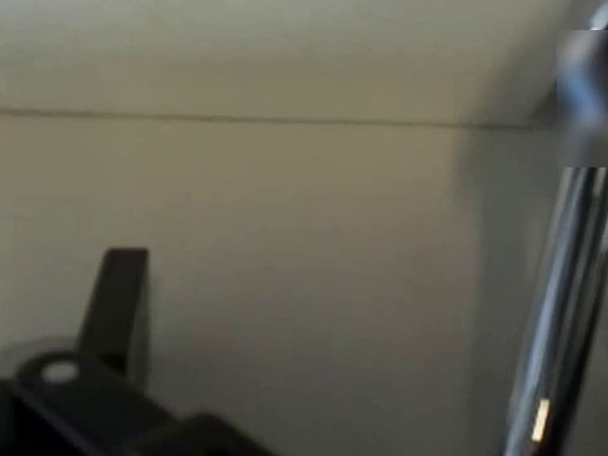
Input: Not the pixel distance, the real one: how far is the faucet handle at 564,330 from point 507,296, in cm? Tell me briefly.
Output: distance from the faucet handle at 564,330 to point 507,296 is roughly 3.4 cm
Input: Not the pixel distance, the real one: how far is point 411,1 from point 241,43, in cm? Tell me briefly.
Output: distance from point 411,1 to point 241,43 is roughly 3.8 cm
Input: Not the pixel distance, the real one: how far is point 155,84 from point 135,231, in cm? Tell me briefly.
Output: distance from point 155,84 to point 135,231 is roughly 4.0 cm
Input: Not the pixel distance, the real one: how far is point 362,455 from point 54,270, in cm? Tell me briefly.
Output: distance from point 362,455 to point 54,270 is roughly 6.6 cm
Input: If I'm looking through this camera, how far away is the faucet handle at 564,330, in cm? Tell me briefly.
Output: The camera sees the faucet handle at 564,330 at a depth of 15.0 cm.
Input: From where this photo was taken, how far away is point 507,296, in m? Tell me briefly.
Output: Point 507,296 has a depth from the camera of 0.184 m.
